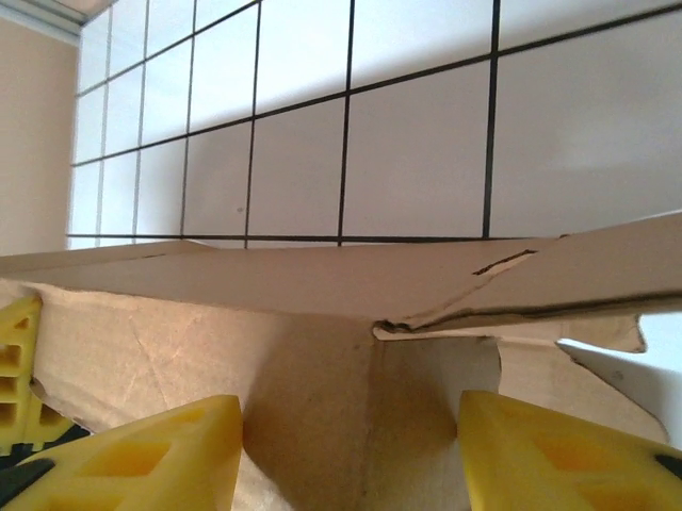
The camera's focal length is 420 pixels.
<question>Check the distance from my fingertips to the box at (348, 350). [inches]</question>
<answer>Approximately 0.8 in.</answer>
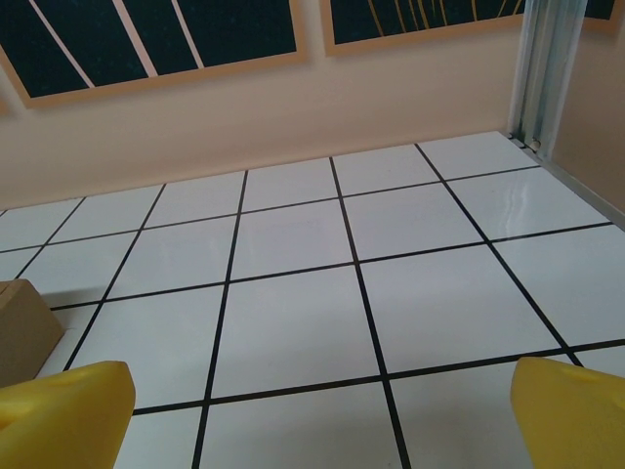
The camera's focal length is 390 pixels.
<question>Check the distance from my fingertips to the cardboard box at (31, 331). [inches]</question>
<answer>Approximately 9.4 in.</answer>
